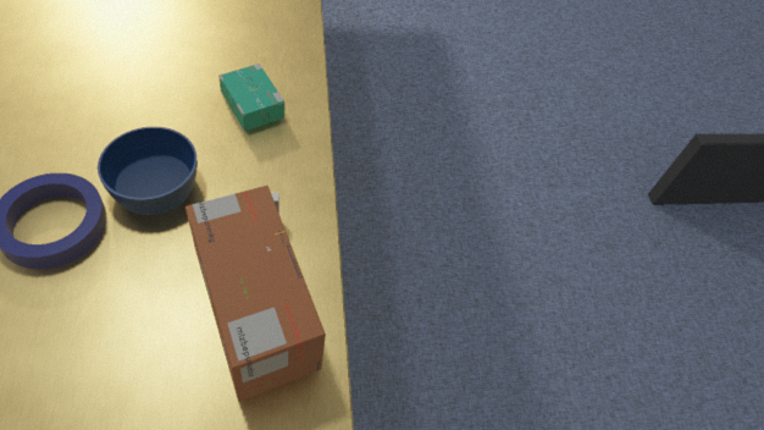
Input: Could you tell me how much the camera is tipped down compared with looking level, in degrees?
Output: 56 degrees
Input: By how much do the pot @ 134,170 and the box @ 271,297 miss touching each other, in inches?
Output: 2.1 inches
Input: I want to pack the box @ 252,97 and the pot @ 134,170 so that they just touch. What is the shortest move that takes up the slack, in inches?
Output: 3.0 inches
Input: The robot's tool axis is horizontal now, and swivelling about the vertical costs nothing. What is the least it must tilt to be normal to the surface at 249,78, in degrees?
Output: 90 degrees
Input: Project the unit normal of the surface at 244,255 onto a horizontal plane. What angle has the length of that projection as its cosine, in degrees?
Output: 90 degrees
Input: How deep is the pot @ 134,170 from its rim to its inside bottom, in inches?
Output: 1.6 inches
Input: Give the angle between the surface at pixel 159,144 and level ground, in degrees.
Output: 76 degrees
